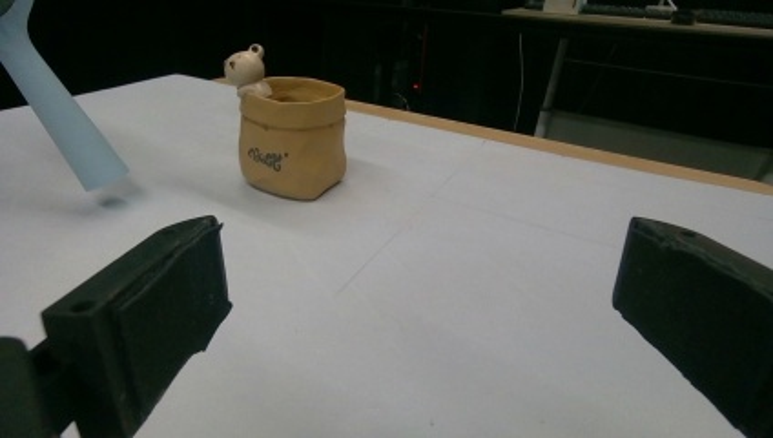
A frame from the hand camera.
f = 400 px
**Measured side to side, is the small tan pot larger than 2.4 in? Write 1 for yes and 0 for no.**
1

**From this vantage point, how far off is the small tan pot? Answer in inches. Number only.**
10.9

